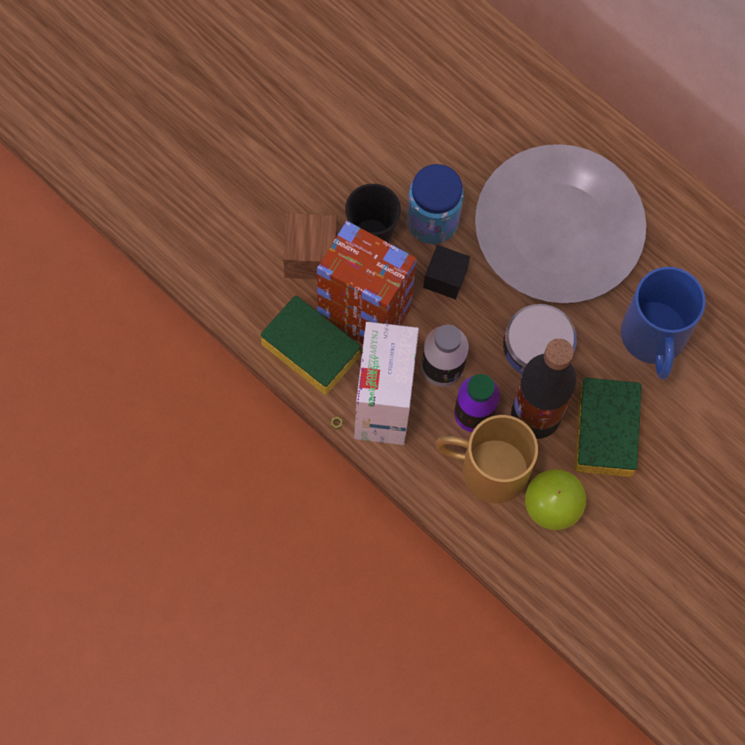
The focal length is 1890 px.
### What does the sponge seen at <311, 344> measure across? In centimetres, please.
7 cm

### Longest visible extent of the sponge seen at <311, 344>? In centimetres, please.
11 cm

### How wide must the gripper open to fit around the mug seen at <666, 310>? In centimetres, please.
8 cm

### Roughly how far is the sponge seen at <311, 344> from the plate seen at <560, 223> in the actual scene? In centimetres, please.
35 cm

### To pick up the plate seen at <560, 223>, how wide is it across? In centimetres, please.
21 cm

